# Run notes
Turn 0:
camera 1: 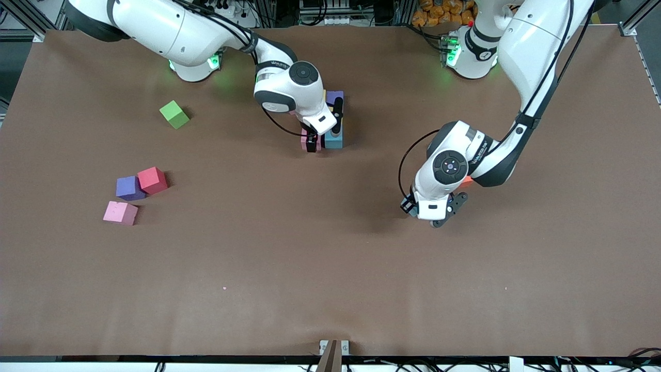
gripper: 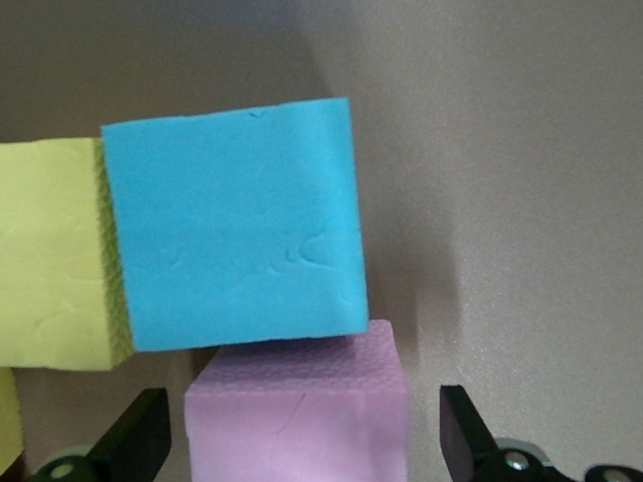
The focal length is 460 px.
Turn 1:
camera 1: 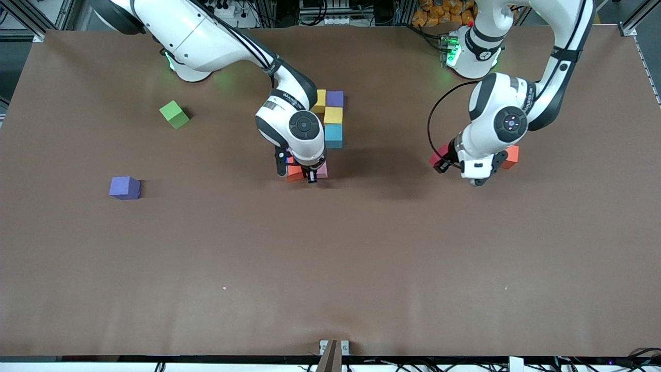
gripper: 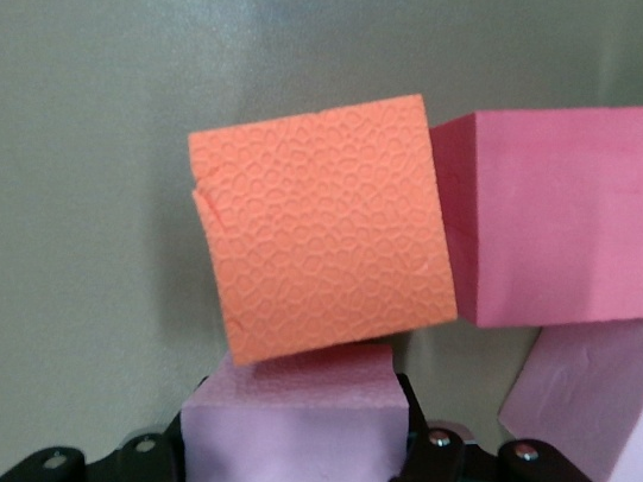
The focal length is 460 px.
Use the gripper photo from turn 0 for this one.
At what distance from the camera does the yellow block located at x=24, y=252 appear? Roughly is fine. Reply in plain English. The yellow block located at x=24, y=252 sits about 114 mm away.
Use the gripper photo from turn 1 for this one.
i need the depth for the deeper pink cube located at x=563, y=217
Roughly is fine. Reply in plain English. 120 mm or so.
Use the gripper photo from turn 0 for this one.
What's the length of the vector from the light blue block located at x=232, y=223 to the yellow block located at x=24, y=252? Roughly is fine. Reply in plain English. 52 mm or so.
